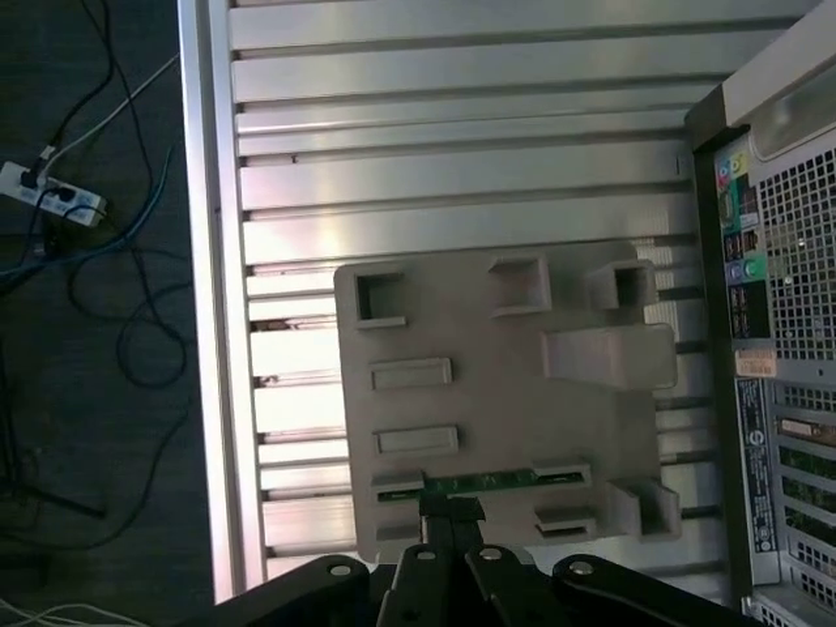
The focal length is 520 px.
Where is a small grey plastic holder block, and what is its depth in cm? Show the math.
Pixel: (622, 358)
Edge pixels: (609, 327), (609, 385)
Size in pixels = 385 − 327 = 58 px
Actual size ≈ 2.7 cm
Depth = focal length × actual size ÷ size in pixels = 520 × 2.7 ÷ 58 = 24.2 cm
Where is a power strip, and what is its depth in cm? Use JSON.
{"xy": [76, 201], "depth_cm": 116.4}
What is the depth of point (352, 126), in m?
0.376
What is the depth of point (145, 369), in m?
1.167
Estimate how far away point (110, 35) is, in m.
1.207
